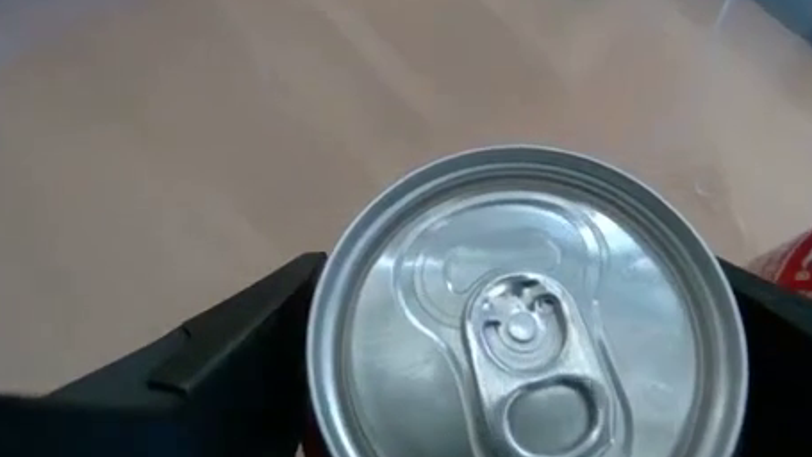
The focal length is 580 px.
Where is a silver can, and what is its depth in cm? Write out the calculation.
Position in the image: (527, 354)
Edge pixels: (309, 328), (741, 325)
Size in pixels = √((741 − 309)² + (328 − 325)²) = 432 px
Actual size ≈ 5.9 cm
Distance = focal length × actual size / size in pixels = 580 × 5.9 / 432 = 7.9 cm
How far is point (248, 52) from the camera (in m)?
0.260
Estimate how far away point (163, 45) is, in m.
0.262
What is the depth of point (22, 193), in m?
0.235
